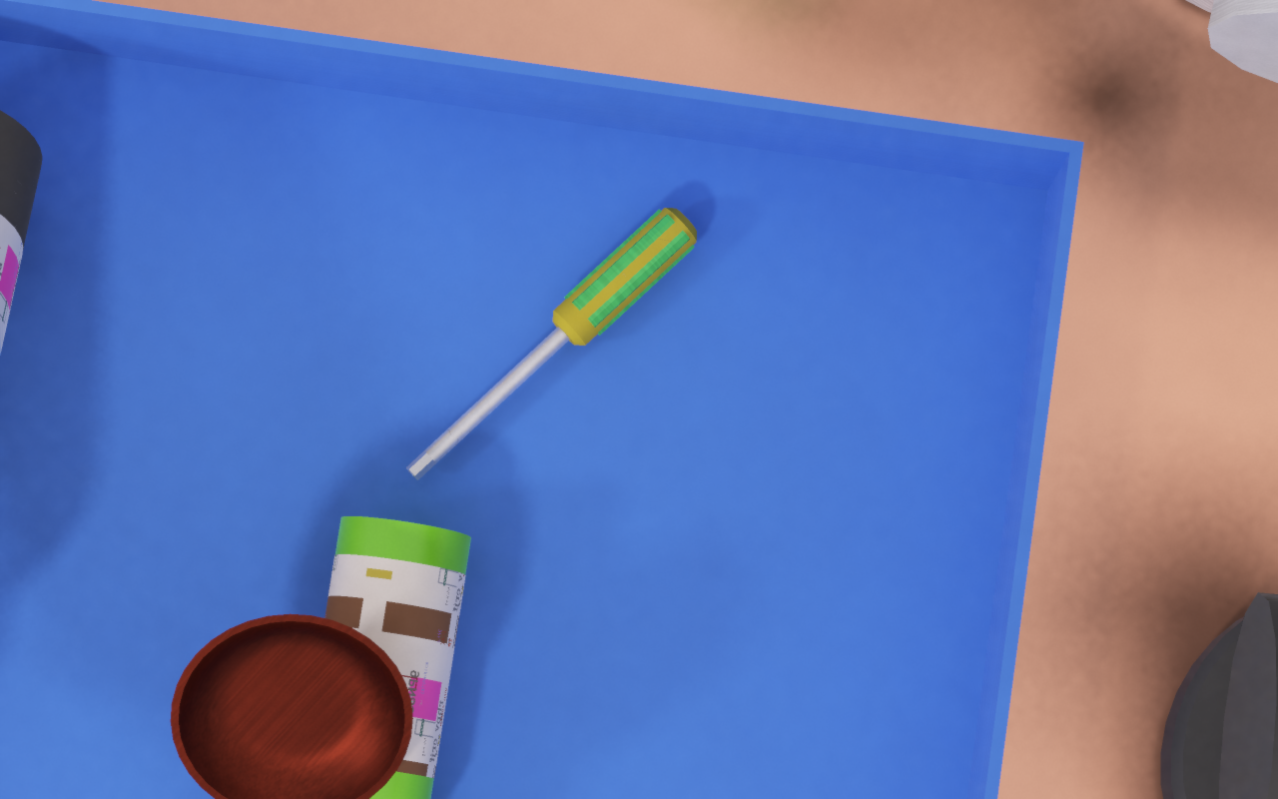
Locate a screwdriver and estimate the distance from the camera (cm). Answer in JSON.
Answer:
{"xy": [583, 314], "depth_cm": 132.9}

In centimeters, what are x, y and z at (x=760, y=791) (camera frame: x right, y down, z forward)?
(4.8, 15.5, 132.2)

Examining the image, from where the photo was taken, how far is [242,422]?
4.407ft

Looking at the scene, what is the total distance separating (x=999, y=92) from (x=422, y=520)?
0.958 ft

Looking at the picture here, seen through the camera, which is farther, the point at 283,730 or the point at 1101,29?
the point at 1101,29

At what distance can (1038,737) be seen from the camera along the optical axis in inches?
52.24

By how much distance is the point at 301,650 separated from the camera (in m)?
1.253

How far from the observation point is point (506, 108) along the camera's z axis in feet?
4.436

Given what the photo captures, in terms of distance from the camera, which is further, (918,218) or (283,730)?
(918,218)

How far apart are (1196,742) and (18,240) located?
49.5 centimetres

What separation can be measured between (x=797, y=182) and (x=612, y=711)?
0.226 meters

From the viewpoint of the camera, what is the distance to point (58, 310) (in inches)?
53.15

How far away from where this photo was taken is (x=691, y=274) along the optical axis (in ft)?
4.432

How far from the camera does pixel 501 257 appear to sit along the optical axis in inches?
53.24

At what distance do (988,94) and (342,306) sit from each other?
0.276 meters

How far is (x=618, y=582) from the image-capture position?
1333mm

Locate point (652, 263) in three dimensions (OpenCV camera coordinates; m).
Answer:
(0.005, -0.054, 1.332)

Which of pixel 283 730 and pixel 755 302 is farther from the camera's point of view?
pixel 755 302
